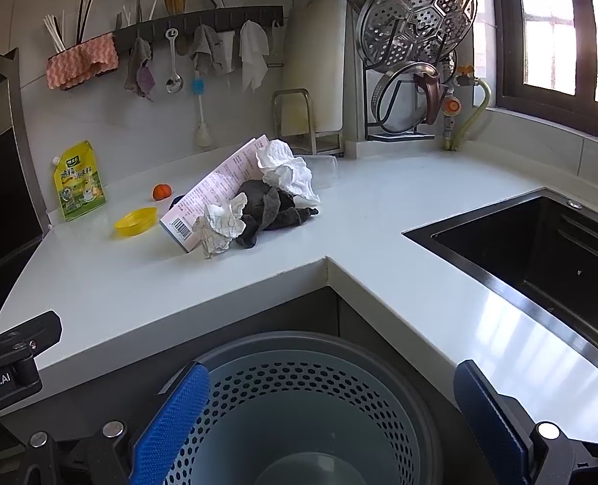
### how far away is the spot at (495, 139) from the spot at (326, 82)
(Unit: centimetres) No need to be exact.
44 cm

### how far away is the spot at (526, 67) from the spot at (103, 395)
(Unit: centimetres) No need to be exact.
114 cm

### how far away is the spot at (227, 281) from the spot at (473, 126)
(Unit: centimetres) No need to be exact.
74 cm

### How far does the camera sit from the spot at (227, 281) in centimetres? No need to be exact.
29 cm

